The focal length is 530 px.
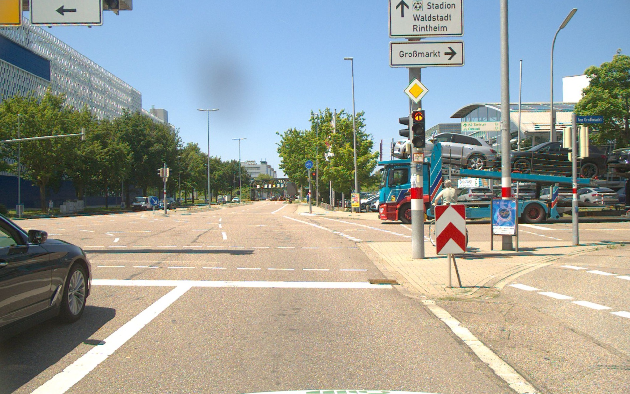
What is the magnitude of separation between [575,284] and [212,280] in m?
6.18

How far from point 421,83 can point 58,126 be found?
184ft

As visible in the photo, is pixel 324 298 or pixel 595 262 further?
pixel 595 262

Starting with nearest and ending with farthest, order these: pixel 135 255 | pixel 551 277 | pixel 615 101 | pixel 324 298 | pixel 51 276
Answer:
1. pixel 51 276
2. pixel 324 298
3. pixel 551 277
4. pixel 135 255
5. pixel 615 101

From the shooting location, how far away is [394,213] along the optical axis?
80.1 feet

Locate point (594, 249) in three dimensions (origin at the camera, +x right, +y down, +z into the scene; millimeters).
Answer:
(7084, 1360, 13667)

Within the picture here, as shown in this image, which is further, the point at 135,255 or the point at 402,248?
the point at 402,248

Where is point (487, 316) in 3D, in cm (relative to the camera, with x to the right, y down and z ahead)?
(209, 146, 661)

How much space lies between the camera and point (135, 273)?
9.93 metres

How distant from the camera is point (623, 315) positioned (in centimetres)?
668

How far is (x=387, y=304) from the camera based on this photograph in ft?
24.1

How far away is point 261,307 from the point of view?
7.15 m

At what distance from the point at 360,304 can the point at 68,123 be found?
60718 mm

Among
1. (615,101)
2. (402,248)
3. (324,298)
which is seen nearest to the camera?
(324,298)

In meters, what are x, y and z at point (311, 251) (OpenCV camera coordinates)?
(-0.23, 1.43, 13.89)

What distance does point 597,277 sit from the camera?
31.3 ft

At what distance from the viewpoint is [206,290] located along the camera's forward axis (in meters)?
8.28

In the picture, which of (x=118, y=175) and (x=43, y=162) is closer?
(x=43, y=162)

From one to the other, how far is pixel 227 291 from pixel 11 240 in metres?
3.71

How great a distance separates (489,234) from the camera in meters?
18.5

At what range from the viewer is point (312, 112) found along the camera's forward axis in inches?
2845

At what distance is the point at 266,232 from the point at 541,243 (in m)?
9.72

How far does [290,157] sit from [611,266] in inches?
2455
